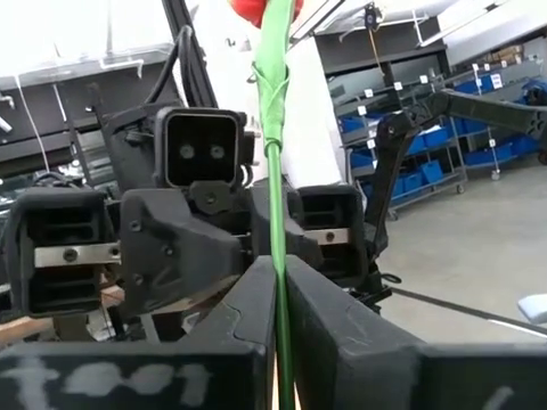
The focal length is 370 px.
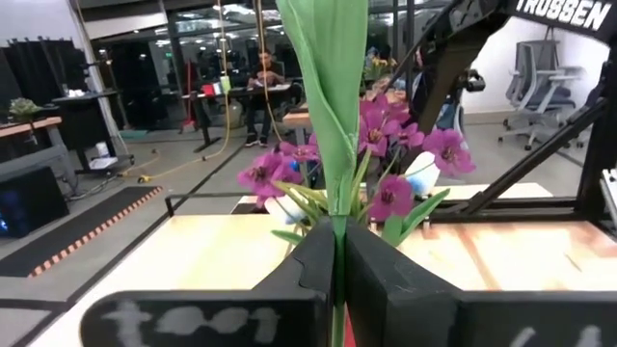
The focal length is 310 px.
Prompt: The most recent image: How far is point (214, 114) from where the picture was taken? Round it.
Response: Close to 461 centimeters.

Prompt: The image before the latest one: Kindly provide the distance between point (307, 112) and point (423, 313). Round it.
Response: Just about 295 centimeters.

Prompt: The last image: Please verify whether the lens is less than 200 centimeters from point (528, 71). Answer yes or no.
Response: No.

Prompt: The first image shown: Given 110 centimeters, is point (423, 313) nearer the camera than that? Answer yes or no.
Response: No.

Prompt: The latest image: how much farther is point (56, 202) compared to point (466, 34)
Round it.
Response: 223 centimeters, approximately.

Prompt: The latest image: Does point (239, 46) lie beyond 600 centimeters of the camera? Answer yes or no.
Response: No.

